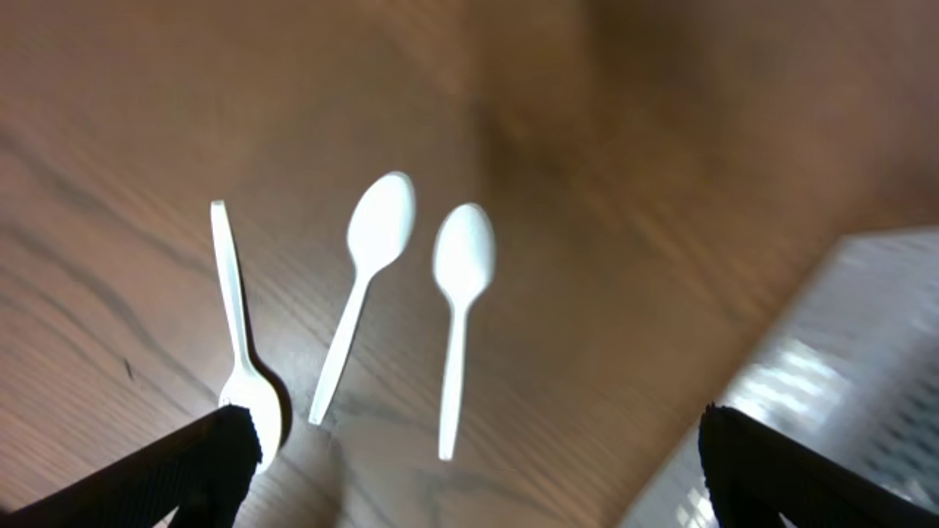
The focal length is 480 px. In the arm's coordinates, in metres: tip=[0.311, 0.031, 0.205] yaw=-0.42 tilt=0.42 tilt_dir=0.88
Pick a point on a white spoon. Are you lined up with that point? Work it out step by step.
White spoon: at (250, 393)
Going straight down, the gripper lands at: (431, 300)
Gap right in the image ≈ -0.114 m
Gap up in the image ≈ -0.059 m
Image right, in the arm's axes = (cos(yaw), sin(yaw)) = (cos(-0.42), sin(-0.42)) = (0.913, -0.408)
Image up, in the arm's axes = (-sin(yaw), cos(yaw)) = (0.408, 0.913)
Move = gap right × image right + gap up × image up = -0.114 × (0.913, -0.408) + (-0.059) × (0.408, 0.913) = (-0.128, -0.007) m
Target = tip + move = (0.311, 0.031) + (-0.128, -0.007) = (0.183, 0.024) m
Length of the move = √((-0.128)² + (-0.007)²) = 0.128 m
Lined up (within 0.02 m)? 0.128 ≥ 0.02, so no
